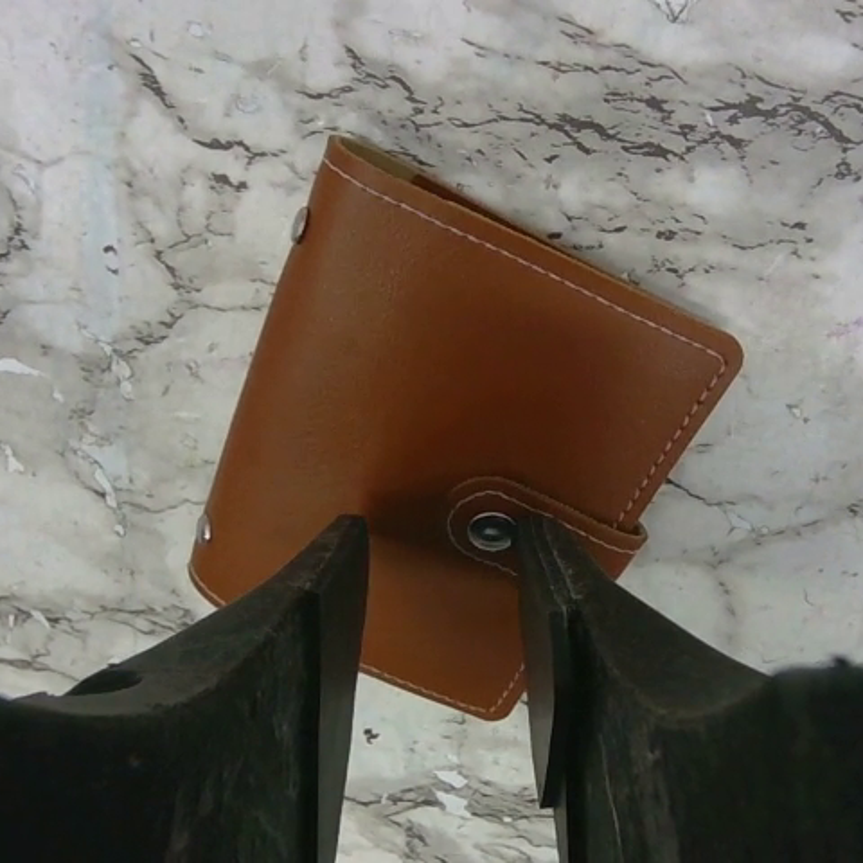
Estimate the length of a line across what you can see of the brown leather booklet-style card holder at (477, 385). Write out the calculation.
Actual size ≈ 8.3 cm
Opposite edges: (255, 353), (633, 554)
Size in the image = √((633 − 255)² + (554 − 353)²) = 428 px
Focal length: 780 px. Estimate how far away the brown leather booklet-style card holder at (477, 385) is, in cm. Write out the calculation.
Distance = focal length × actual size / size in the image = 780 × 8.3 / 428 = 15.1 cm
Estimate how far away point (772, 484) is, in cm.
15.5
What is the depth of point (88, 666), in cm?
21.6
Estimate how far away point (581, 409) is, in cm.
14.2
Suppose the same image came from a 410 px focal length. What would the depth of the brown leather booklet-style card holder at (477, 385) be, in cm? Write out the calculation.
Distance = focal length × actual size / size in the image = 410 × 8.3 / 428 = 8.0 cm
